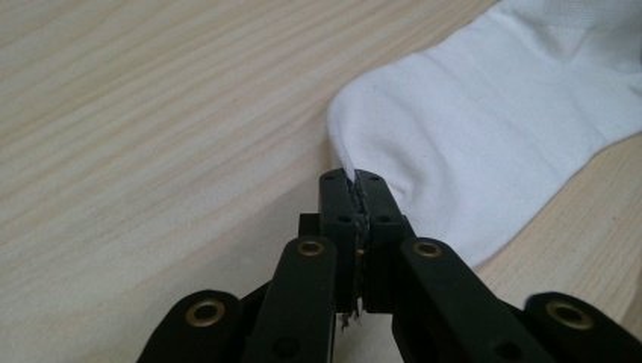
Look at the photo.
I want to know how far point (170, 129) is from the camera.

12.0 centimeters

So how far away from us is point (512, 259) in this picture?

11.8 centimeters

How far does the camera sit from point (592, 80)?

15.6 centimeters

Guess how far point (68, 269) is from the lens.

9.8 centimeters

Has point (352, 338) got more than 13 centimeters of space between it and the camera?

no

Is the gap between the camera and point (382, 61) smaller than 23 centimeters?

yes

